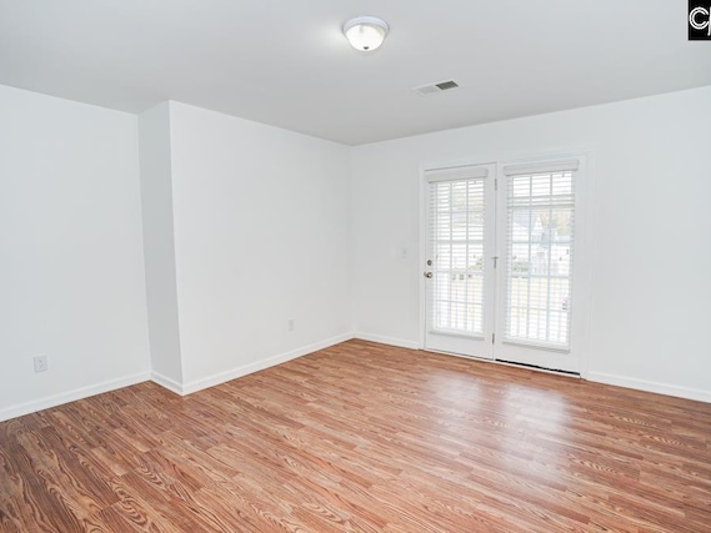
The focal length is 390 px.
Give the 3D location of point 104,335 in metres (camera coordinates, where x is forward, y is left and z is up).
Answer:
(3.51, 2.23, -0.61)

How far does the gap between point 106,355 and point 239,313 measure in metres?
1.17

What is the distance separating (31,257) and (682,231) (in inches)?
204

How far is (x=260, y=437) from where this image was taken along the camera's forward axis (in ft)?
8.83

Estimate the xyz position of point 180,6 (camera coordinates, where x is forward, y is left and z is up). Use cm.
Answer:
(192, 85, 127)

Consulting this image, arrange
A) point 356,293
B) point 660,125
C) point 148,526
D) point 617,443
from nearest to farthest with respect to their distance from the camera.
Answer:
1. point 148,526
2. point 617,443
3. point 660,125
4. point 356,293

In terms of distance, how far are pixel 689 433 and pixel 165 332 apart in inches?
163

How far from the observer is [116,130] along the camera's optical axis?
353 centimetres

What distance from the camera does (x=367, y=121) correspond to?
12.9ft

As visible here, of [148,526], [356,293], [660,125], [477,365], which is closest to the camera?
[148,526]

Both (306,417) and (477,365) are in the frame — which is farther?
(477,365)

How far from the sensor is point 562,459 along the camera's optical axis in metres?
2.33

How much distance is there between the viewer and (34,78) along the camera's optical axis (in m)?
2.79

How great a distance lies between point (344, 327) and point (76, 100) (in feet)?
11.8

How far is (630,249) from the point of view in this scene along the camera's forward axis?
332 cm

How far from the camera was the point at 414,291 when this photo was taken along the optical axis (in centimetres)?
467

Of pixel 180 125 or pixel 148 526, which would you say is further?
pixel 180 125

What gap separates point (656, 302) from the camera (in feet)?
10.6

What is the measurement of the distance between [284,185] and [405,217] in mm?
1477

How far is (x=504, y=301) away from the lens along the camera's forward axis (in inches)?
157

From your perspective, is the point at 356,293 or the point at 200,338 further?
the point at 356,293

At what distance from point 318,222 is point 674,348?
145 inches

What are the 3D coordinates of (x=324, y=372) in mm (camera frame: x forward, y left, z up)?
(3943, 314, -1075)
